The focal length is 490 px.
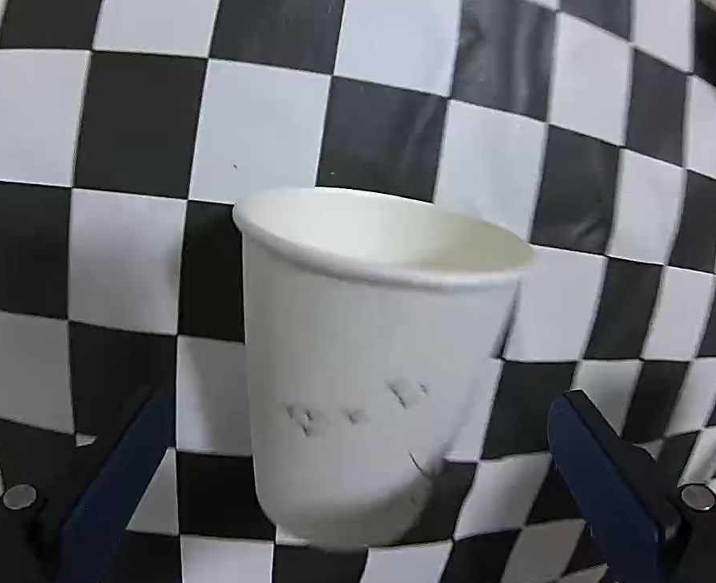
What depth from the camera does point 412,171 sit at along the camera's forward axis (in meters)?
0.131

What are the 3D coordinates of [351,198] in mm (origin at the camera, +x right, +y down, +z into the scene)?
(-2, -24, 126)

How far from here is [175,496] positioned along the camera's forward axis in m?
0.144

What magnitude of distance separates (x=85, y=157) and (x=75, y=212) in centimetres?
1.5

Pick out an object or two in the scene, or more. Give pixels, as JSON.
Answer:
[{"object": "white paper cup", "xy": [371, 360]}]

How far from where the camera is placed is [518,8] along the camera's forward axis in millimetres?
124

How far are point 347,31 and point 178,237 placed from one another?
0.235 feet

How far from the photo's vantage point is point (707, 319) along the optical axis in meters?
0.171

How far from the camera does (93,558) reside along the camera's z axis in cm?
7.0

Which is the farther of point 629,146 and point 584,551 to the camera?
point 584,551

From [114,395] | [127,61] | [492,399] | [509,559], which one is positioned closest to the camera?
[127,61]

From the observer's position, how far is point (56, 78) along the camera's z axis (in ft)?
0.346

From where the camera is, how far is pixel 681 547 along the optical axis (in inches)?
2.41

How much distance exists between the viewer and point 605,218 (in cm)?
14.7

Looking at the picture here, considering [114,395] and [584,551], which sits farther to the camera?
[584,551]

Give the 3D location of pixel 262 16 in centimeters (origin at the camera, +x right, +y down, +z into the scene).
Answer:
(-2.5, -7.2, 11.3)

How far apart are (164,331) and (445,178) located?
0.295 ft

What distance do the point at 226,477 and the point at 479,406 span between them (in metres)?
0.085
